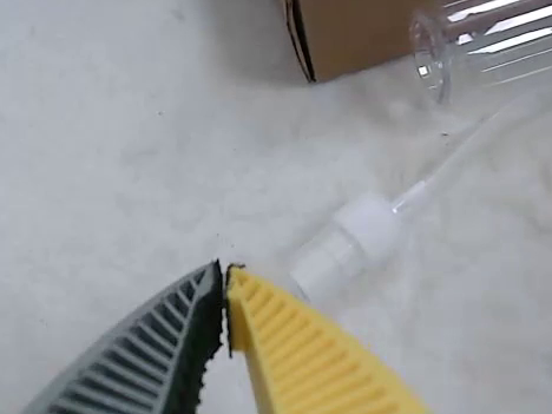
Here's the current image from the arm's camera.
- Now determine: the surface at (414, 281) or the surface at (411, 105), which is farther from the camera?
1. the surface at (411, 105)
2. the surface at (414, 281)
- 1. the surface at (411, 105)
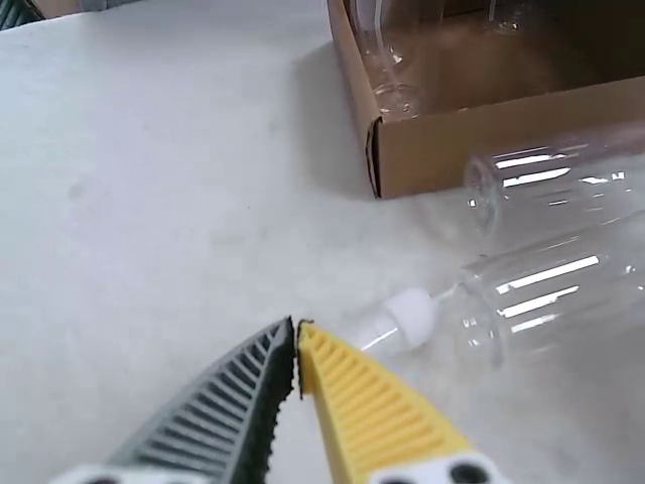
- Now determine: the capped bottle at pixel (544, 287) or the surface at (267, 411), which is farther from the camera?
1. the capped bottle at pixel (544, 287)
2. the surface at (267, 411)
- 1. the capped bottle at pixel (544, 287)
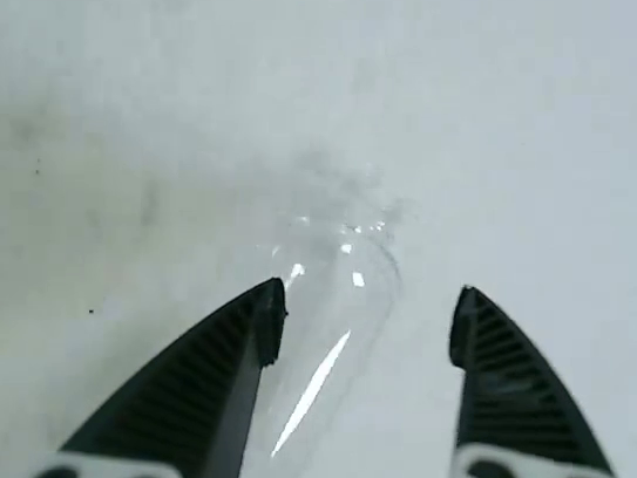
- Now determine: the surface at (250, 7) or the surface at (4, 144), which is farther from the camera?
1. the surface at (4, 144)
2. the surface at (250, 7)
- 2. the surface at (250, 7)
